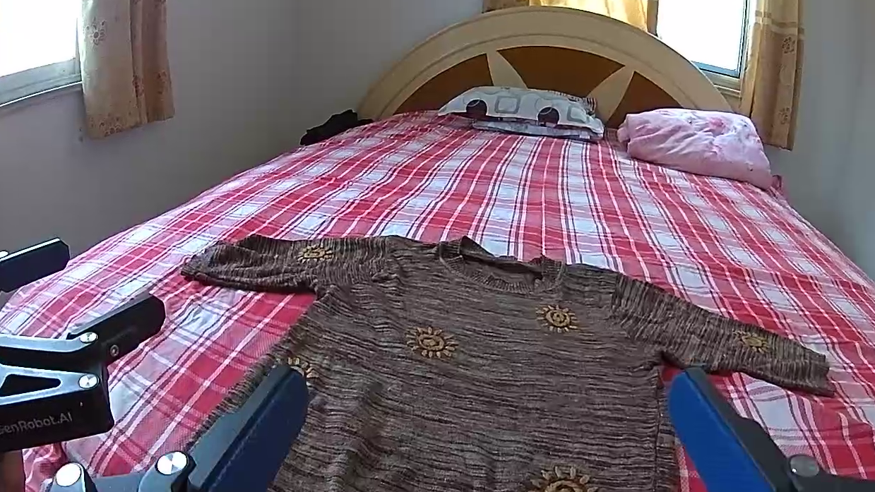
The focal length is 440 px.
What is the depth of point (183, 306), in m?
0.465
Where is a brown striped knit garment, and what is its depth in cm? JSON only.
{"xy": [479, 474], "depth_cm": 30.6}
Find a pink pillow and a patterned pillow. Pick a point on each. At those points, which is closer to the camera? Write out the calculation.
Pink pillow: at (707, 142), depth: about 141.1 cm
Patterned pillow: at (526, 111), depth: about 161.7 cm
Comparison: 141.1 < 161.7
Answer: pink pillow
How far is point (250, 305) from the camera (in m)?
0.498
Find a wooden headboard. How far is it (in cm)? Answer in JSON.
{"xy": [570, 51], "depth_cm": 178.9}
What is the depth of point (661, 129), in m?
1.453
